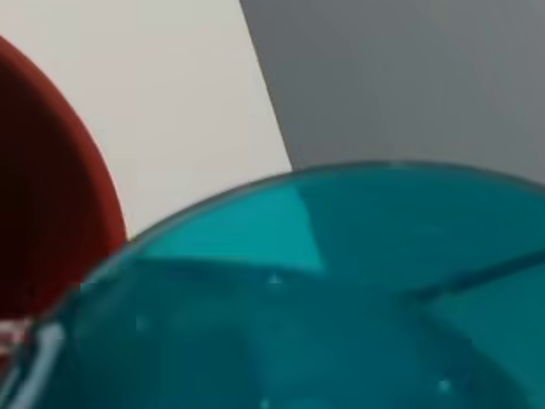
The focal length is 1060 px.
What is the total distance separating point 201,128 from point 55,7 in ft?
0.163

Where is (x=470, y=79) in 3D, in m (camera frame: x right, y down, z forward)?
(0.075, -0.047, 0.399)

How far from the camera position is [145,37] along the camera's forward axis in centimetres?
30.2

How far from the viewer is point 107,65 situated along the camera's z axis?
0.293 m

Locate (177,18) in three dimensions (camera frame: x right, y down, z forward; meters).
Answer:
(-0.027, -0.053, 0.310)

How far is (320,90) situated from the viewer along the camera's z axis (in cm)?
45.5

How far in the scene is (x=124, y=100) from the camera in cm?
29.3

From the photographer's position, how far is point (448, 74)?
0.405 meters

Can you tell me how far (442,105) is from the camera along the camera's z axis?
1.343ft

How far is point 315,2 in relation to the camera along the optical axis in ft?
1.481

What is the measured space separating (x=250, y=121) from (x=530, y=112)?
0.121 m

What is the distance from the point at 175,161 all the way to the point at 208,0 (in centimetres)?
5.2

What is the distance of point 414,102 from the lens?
1.374 ft

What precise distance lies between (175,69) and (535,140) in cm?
14.6

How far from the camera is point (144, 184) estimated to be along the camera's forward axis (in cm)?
29.2

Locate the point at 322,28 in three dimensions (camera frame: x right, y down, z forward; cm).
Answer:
(2.1, -7.3, 45.0)
